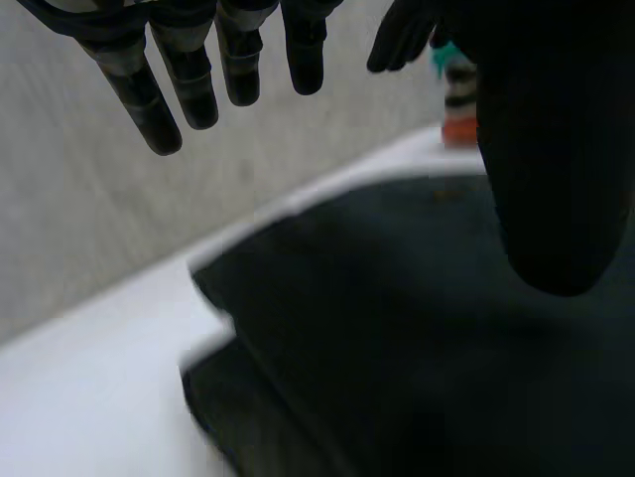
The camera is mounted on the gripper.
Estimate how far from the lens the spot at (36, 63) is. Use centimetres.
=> The spot at (36, 63) sits about 47.5 cm away.
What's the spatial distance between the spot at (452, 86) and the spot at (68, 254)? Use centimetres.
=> ~55.5 cm
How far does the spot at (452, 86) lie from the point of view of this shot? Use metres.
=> Estimated at 0.505 m.
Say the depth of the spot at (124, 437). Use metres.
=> It's roughly 0.238 m from the lens.
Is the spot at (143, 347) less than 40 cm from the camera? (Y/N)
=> Y
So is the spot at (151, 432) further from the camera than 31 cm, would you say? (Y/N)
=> N
